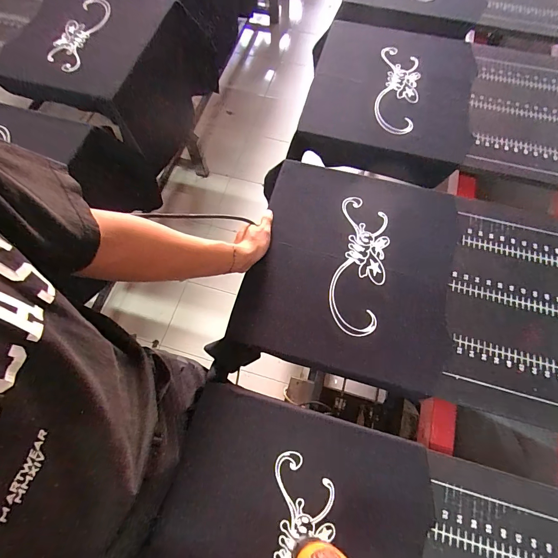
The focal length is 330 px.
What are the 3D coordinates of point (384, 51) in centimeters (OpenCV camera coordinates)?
(26.6, -57.1, 83.0)

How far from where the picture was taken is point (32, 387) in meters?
0.24

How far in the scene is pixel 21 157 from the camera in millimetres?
318

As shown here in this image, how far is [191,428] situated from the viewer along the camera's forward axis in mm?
526

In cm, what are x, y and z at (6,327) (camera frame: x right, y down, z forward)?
(-18.5, 3.3, 22.5)

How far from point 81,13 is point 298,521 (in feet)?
4.69

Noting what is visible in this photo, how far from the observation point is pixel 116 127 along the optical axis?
0.89 metres

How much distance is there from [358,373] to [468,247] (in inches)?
12.84

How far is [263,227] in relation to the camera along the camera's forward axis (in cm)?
62.2

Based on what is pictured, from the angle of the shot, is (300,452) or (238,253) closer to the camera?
(300,452)

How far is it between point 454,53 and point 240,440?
1026 millimetres

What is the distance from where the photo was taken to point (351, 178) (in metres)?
0.71

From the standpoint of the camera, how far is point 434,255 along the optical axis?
626 mm

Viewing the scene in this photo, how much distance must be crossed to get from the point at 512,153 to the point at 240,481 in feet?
2.76

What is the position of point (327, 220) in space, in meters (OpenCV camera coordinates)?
(0.097, -0.118, 0.664)

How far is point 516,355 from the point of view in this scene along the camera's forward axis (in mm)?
553

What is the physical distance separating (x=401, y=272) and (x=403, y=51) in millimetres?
611

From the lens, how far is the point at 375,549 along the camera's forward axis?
0.47m

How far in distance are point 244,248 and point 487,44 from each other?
924mm

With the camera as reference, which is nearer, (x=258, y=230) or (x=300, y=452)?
(x=300, y=452)
